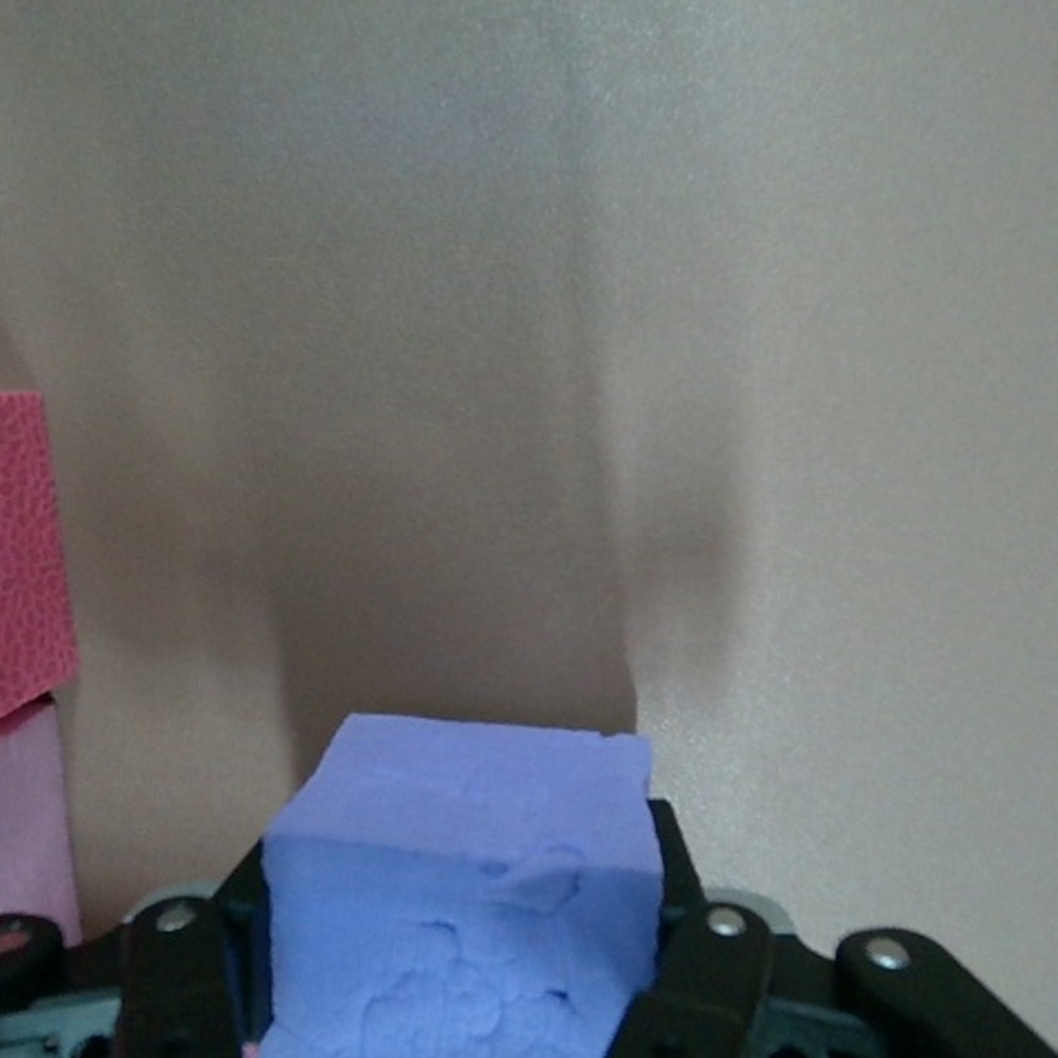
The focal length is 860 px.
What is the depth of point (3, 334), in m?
0.172
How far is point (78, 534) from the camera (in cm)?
17.8
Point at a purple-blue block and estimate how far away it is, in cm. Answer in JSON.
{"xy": [465, 867], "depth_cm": 11.7}
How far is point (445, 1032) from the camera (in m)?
0.120
